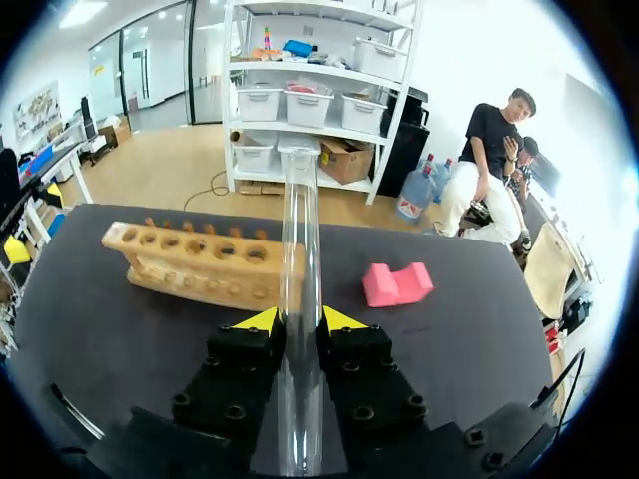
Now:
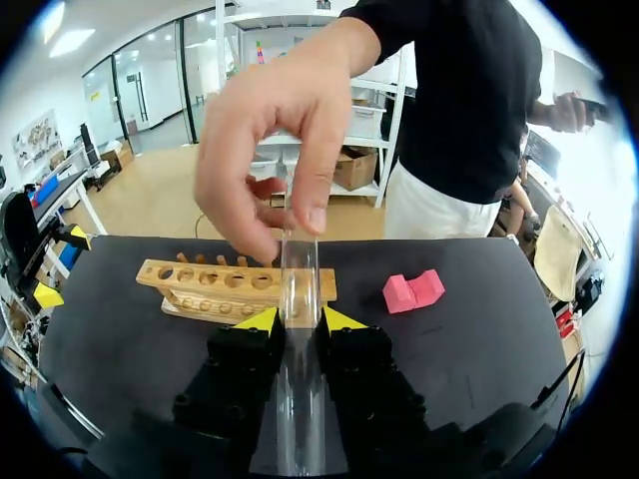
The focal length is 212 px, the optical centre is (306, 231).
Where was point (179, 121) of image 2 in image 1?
[180, 101]
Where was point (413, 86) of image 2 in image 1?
[417, 87]
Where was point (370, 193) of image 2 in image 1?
[363, 188]
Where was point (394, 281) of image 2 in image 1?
[377, 271]
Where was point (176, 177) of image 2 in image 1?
[170, 156]
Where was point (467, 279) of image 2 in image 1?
[457, 280]
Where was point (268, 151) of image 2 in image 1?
[263, 136]
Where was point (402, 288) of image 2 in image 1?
[385, 280]
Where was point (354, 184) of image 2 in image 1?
[348, 177]
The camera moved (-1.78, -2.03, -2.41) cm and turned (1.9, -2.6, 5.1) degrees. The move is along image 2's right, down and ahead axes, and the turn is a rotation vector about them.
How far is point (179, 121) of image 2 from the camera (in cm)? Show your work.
Same point in image 1: (180, 101)
Lens distortion: too large to triangulate
Depth by eye ≈ 333.8 cm
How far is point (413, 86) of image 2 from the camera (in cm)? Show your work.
Same point in image 1: (417, 87)
Lens distortion: too large to triangulate
Depth by eye ≈ 131.7 cm
